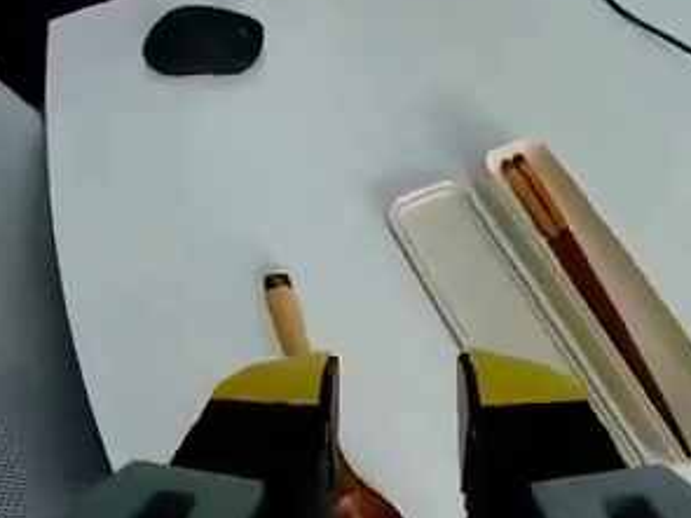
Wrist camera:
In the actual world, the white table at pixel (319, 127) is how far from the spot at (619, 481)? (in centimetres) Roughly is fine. 31
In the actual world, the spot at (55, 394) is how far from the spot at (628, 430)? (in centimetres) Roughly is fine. 33
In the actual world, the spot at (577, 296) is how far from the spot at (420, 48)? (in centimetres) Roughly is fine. 24
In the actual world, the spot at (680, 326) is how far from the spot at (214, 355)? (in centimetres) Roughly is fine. 27
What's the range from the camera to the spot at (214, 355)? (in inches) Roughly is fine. 10
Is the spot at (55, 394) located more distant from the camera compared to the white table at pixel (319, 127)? No.
